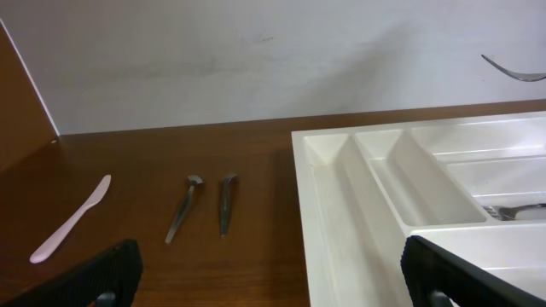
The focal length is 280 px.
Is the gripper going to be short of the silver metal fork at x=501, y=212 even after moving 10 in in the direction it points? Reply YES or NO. NO
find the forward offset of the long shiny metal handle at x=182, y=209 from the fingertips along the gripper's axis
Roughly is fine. 0.23 m
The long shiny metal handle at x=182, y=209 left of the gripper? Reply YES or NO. YES
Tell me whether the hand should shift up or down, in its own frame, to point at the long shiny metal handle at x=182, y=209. Down
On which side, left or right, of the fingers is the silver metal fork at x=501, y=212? Right
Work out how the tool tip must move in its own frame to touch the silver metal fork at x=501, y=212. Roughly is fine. Right: 0.26 m; down: 0.13 m; forward: 0.19 m
